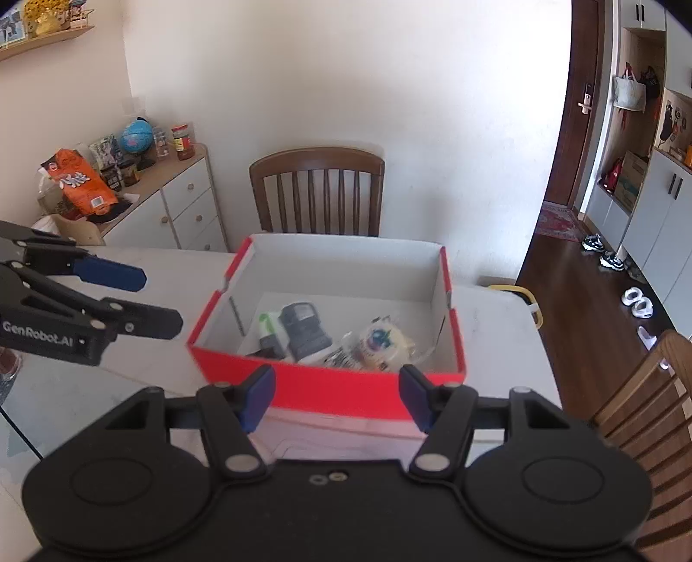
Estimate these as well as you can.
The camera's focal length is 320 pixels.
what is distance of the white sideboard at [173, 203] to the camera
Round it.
approximately 38 in
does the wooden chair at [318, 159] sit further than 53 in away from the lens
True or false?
false
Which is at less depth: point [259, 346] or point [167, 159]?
point [259, 346]
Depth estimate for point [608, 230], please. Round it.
approximately 73 in
